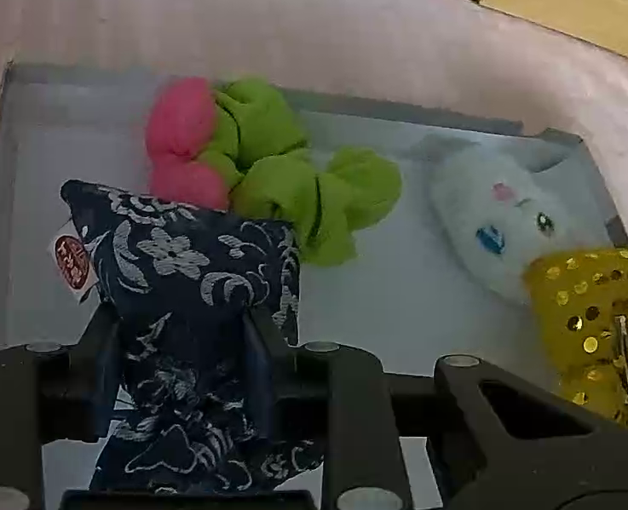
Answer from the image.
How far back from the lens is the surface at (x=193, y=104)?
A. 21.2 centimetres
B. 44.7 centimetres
A. 21.2 centimetres
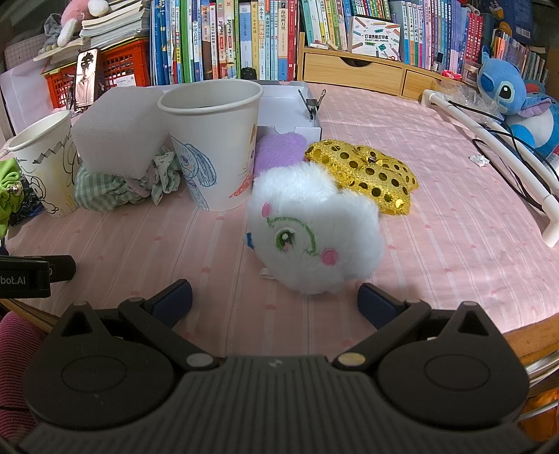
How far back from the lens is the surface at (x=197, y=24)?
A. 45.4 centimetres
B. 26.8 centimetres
A. 45.4 centimetres
